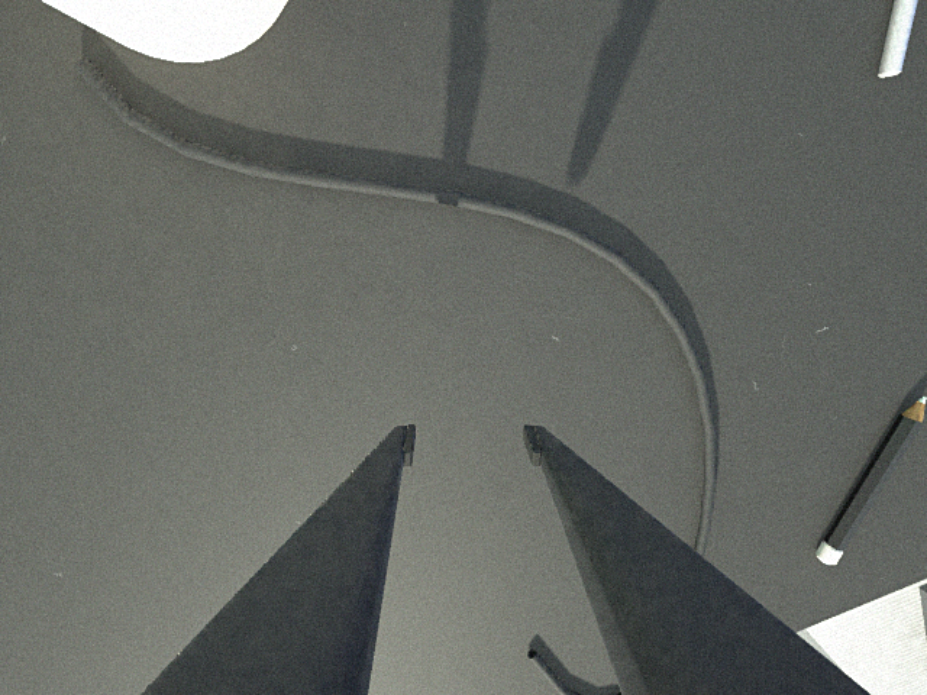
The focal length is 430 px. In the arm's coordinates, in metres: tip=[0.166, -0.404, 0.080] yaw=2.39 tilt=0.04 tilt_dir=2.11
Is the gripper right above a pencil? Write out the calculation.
Pencil: pixel (872, 482)
Going straight down, the gripper lands at: (461, 389)
Gap right in the picture ≈ 0.185 m
Gap up in the picture ≈ -0.045 m
Picture right, in the arm's axes = (cos(yaw), sin(yaw)) = (cos(2.39), sin(2.39)) = (-0.731, 0.683)
Picture up, in the arm's axes = (-sin(yaw), cos(yaw)) = (-0.683, -0.731)
Move = gap right · picture right + gap up · picture up = 0.185 · (-0.731, 0.683) + (-0.045) · (-0.683, -0.731) = (-0.104, 0.159) m
Target = tip + move = (0.166, -0.404) + (-0.104, 0.159) = (0.062, -0.245) m
Distance to move = √((-0.104)² + 0.159²) = 0.190 m
Lined up (within 0.02 m)? 0.190 ≥ 0.02, so no
